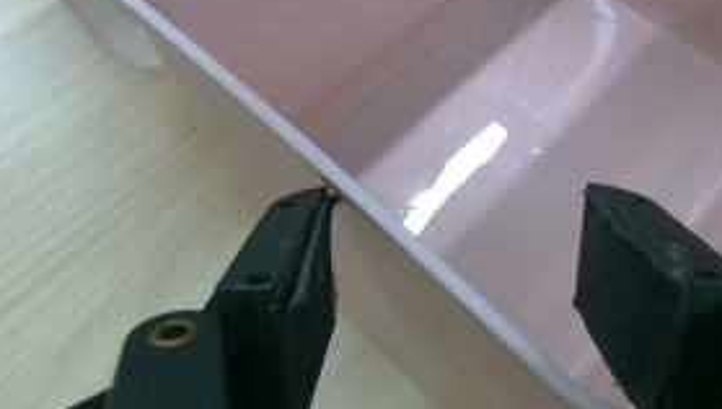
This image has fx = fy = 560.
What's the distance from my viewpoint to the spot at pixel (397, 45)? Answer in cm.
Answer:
Somewhere near 24.7 cm.
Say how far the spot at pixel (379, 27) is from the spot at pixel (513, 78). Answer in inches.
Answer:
Roughly 2.8 in in a straight line.
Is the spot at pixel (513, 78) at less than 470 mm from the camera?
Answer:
yes
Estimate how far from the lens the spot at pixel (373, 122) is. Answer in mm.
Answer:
248 mm from the camera.
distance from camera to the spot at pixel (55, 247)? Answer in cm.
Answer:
About 23.3 cm from the camera.
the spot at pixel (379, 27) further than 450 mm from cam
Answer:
no
